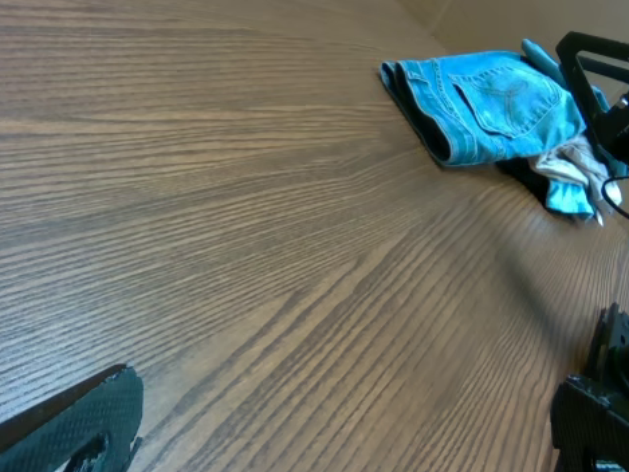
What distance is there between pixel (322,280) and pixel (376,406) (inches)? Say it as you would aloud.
Three inches.
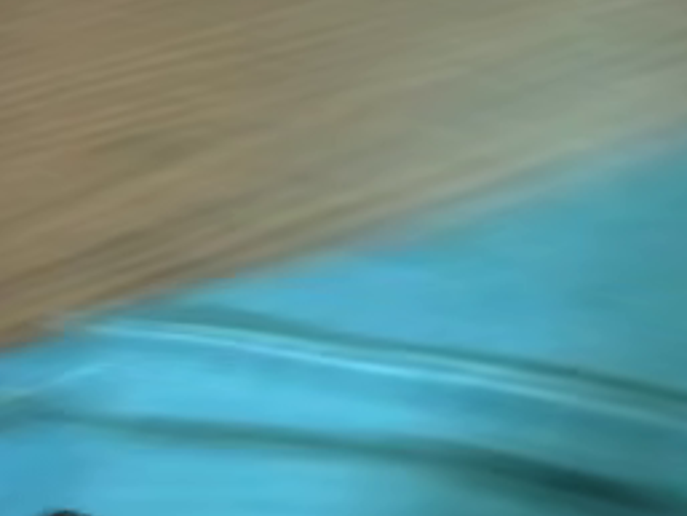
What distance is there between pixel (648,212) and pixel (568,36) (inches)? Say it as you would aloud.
Two inches.
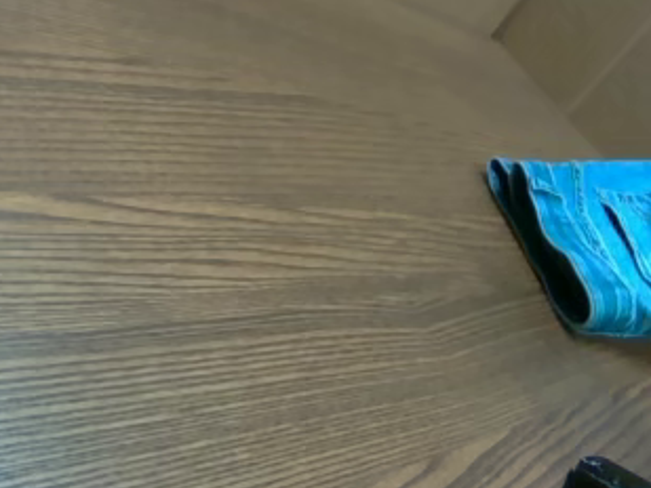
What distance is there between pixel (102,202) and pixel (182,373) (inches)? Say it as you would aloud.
Four inches.
